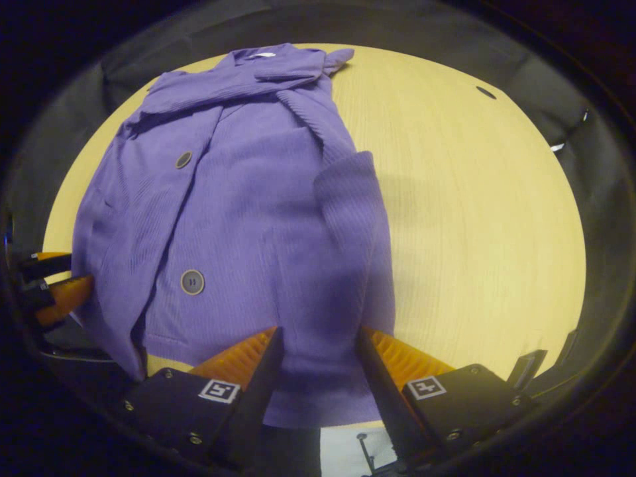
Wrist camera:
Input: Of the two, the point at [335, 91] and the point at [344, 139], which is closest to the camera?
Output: The point at [344, 139].
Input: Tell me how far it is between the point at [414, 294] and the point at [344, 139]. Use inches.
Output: ~6.1 inches.
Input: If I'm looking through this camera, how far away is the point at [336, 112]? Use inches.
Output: ~7.2 inches.
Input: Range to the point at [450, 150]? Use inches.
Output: ~7.4 inches.
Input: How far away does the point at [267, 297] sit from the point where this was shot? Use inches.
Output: ~5.6 inches.
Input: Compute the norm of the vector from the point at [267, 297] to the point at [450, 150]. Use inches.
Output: ~9.8 inches.
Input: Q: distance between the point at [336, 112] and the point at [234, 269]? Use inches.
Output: ~7.7 inches.
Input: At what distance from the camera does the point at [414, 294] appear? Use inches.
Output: ~5.7 inches.
